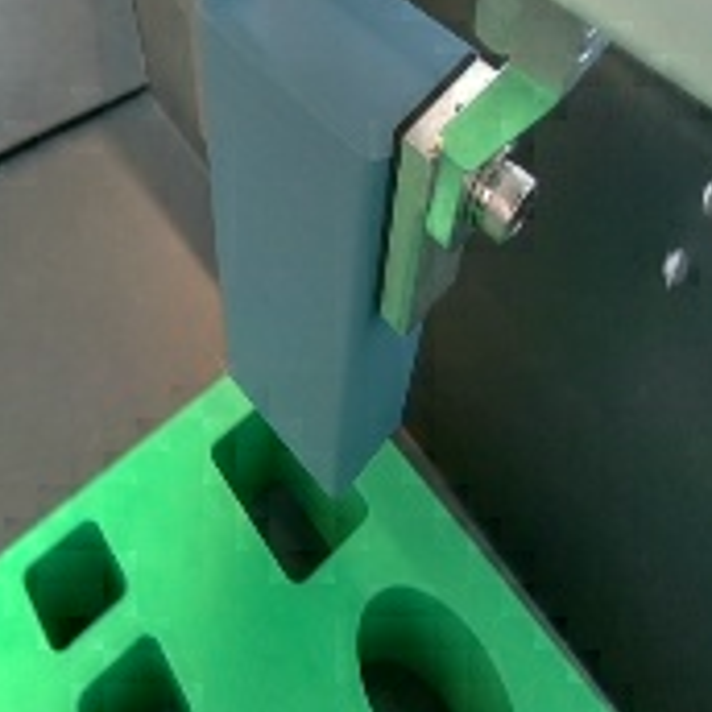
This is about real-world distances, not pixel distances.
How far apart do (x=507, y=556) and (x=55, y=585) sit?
0.178 meters

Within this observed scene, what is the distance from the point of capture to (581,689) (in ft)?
0.679

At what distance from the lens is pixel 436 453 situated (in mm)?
296

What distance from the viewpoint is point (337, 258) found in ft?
0.439

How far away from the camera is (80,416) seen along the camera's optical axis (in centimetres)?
29.4

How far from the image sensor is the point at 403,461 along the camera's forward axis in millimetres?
241

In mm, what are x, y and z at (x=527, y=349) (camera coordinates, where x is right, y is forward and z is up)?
(65, 254, 2)

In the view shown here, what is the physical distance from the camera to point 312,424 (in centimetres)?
17.5

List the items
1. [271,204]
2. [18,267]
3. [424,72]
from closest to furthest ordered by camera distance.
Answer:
[424,72]
[271,204]
[18,267]

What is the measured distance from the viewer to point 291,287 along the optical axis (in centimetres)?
15.1

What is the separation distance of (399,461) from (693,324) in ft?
0.330

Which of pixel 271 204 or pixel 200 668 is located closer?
pixel 271 204

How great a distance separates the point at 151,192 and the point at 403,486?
221 millimetres

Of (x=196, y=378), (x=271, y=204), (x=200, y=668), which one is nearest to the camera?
(x=271, y=204)

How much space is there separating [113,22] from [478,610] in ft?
1.170

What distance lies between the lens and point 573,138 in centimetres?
22.4

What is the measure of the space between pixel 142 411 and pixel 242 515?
9.8 cm

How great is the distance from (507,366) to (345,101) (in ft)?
0.538

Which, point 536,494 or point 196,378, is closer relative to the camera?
point 536,494

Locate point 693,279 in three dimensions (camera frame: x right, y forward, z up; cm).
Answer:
(10.3, 20.8, 1.8)

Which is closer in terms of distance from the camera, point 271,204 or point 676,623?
point 271,204

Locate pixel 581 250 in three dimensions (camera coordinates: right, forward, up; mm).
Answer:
(77, 231, 28)

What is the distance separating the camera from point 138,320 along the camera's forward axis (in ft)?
1.065
